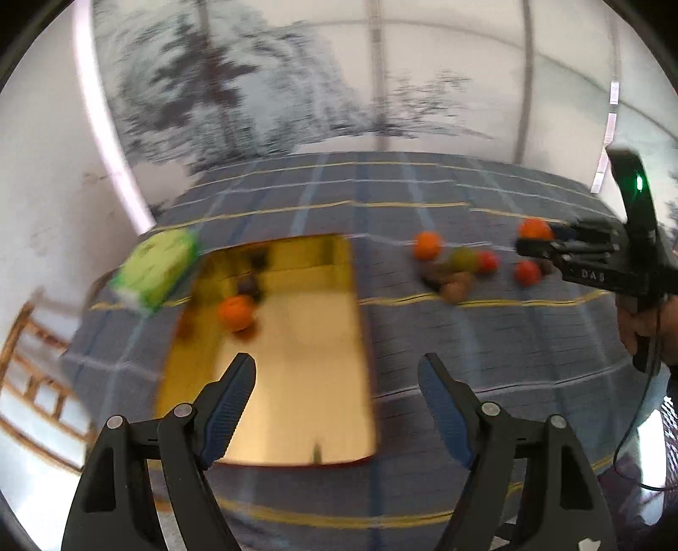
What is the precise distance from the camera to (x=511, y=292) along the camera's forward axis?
0.271 metres

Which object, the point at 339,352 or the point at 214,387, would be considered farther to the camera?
the point at 339,352

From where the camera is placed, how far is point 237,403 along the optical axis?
0.276 feet

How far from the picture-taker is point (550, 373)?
0.631ft

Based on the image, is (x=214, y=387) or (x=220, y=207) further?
(x=220, y=207)

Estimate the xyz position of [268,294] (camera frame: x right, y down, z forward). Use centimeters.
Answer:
(-8.2, 0.8, 30.3)

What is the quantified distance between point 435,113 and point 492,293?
2.206ft

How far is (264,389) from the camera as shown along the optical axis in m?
0.222

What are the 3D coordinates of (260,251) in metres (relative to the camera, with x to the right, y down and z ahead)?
(-0.093, -0.043, 0.304)

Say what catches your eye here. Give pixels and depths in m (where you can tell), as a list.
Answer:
- tabletop [466,347]: 0.230 m
- green packet [154,269]: 0.290 m
- wooden chair [30,364]
- white wall [38,169]

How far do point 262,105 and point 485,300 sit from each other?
796mm

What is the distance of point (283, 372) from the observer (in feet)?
0.766

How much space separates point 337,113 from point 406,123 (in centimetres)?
21.9

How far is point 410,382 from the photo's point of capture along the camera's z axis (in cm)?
21.4

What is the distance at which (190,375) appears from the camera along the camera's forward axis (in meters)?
0.225

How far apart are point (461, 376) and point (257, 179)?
1.935ft

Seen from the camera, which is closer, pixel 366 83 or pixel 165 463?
pixel 165 463

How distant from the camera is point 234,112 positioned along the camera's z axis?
644mm
